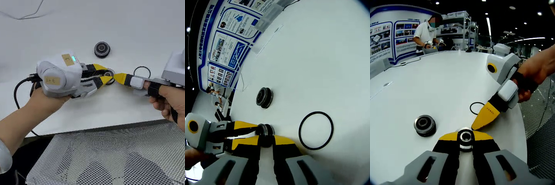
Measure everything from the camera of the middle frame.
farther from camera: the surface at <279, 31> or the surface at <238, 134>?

The surface at <279, 31>

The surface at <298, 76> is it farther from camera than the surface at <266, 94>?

No

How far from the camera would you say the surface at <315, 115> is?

9.0cm

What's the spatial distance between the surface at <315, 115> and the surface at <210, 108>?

460.5cm

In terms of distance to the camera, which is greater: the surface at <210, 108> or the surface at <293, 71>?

The surface at <210, 108>

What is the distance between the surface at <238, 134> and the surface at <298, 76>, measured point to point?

15.7cm

